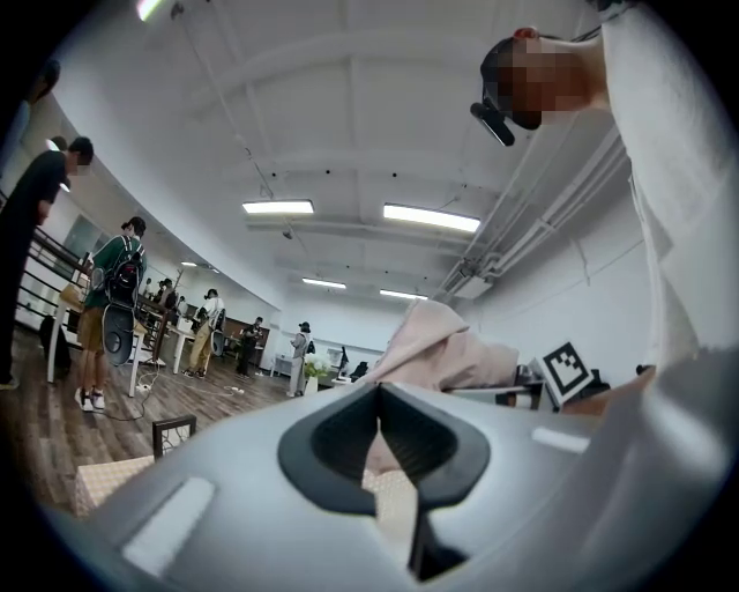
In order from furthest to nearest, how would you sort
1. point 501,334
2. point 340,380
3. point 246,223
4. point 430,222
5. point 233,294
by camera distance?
point 233,294
point 246,223
point 501,334
point 340,380
point 430,222

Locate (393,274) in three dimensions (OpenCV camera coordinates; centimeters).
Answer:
(59.1, -58.3, 467.3)

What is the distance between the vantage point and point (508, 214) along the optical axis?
7.563ft

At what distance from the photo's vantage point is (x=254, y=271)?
4.190m

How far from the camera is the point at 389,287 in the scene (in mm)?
4922

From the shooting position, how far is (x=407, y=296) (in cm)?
422.5

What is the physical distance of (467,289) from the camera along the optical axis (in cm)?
352.3

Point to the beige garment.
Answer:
(446, 354)

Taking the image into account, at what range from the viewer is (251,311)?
4.799 m

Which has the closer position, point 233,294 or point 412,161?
point 412,161

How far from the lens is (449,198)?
95.78 inches

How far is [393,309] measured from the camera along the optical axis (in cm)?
540.6

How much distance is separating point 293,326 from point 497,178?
232.26 inches

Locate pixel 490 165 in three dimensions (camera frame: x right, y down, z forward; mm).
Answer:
(1606, -1763, 1757)

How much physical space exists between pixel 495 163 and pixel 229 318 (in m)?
7.184

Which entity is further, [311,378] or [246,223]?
[246,223]

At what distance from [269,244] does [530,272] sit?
5882mm

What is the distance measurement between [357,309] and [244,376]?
11.727 feet
